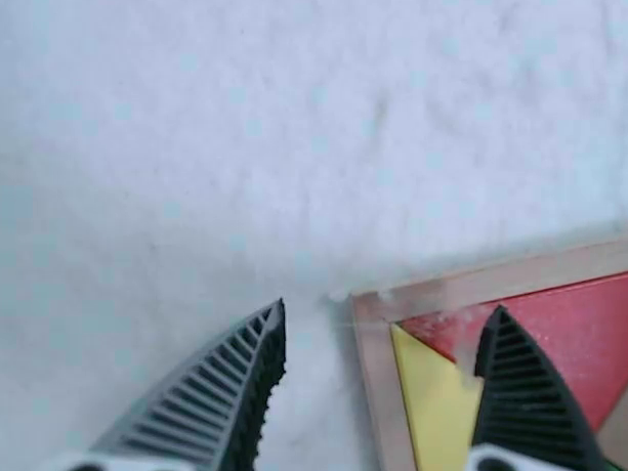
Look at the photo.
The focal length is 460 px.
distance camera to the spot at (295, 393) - 0.14 m
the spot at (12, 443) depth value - 0.13 m
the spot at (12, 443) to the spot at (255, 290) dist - 0.08 m
